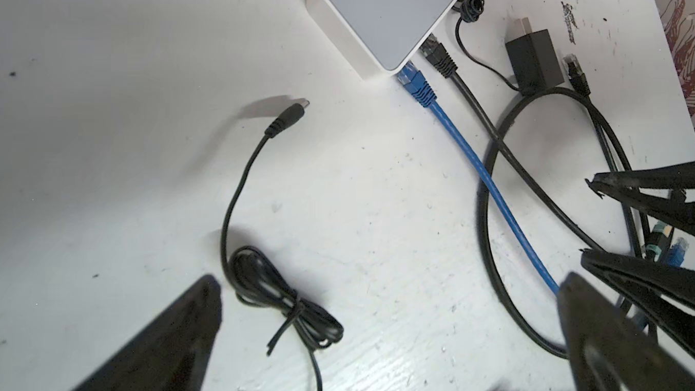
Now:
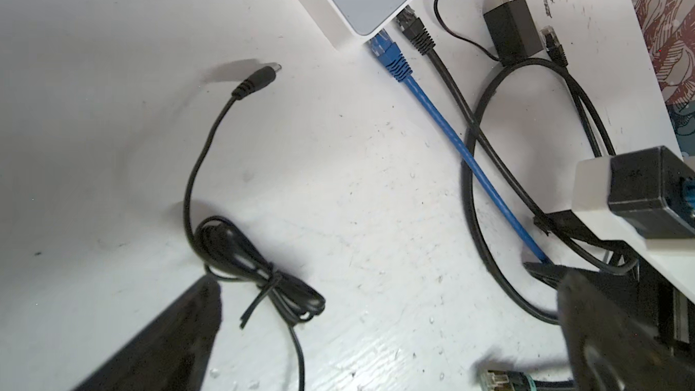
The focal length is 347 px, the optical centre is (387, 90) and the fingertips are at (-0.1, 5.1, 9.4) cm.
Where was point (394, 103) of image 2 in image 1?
[414, 133]
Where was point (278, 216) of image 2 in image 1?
[303, 245]
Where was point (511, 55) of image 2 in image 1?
[531, 86]
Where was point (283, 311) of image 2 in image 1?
[305, 337]
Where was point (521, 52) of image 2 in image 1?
[541, 83]
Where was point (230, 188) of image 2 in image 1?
[260, 219]
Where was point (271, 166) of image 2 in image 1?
[297, 197]
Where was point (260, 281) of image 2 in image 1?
[285, 309]
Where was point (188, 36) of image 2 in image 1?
[227, 75]
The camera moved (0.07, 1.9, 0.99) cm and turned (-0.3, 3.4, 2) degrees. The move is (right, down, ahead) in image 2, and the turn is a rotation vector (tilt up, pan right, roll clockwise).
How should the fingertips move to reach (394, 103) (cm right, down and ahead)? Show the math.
In image 1: (414, 133)
Lens distortion: small
Corrected for the turn = (414, 133) rotated by (0.3, -3.4, -2) degrees = (395, 130)
Disparity in y = 130 - 103 = 27 px
Pixels from centre = 130 - 90 = 40 px
Depth = (focal length * move down - pixels from centre * move ahead) / disparity = (347 * 1.9 - 40 * 0.99) / 27 = (659.3 - 39.6) / 27 = 619.7 / 27 = 23.0 cm
Right of the camera = (x - centre x) * depth / focal length = (394 - 387) * 23.0 / 347 = 0.5 cm
Down from the camera = (y - centre y) * depth / focal length = (103 - 90) * 23.0 / 347 = 0.9 cm
From the fingertips = (right, down, depth) - fingertips = (0.5, 0.9, 23.0) - (-0.1, 5.1, 9.4) = (0.6, -4.2, 13.6) cm
Between the fingers? no
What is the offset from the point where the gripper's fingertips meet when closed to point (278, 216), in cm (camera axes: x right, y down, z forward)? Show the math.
In image 1: (303, 245)
Lens distortion: small, but non-square pixels can throw off triangulation
Depth ≈ 17.1 cm
Right of the camera ≈ -5.4 cm
Down from the camera ≈ 5.8 cm
From the fingertips = (right, down, depth) - fingertips = (-5.4, 5.8, 17.1) - (-0.1, 5.1, 9.4) = (-5.3, 0.7, 7.7) cm
Between the fingers? no
